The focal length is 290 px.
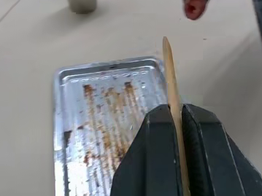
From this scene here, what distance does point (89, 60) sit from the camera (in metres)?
0.394

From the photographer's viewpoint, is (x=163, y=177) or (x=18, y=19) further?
(x=18, y=19)

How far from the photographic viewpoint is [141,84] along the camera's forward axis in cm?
35.4

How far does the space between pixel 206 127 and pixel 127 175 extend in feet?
0.080

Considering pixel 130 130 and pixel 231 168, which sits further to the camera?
pixel 130 130

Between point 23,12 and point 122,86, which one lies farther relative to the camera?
point 23,12

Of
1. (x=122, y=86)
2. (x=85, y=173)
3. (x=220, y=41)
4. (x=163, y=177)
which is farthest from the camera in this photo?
(x=220, y=41)

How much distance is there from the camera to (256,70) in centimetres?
38.1

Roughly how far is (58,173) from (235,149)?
9.21 inches

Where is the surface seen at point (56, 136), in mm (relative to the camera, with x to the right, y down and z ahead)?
(-78, 39, 304)

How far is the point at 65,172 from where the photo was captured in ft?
0.905

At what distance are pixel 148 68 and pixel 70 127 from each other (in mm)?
127

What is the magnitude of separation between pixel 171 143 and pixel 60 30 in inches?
16.30

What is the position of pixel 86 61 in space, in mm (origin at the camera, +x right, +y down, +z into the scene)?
(-61, -50, 393)

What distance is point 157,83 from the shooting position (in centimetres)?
35.6

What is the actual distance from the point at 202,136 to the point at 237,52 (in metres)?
0.369

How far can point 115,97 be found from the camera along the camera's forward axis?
0.342 metres

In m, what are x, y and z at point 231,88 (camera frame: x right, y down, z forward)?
(0.127, -0.012, 0.357)

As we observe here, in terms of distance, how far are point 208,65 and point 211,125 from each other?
0.326 meters

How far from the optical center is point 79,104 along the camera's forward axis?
0.334 meters

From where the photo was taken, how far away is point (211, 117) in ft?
0.261

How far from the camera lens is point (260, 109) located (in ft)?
1.099

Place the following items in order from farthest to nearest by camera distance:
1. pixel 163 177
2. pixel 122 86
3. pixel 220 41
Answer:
pixel 220 41 → pixel 122 86 → pixel 163 177
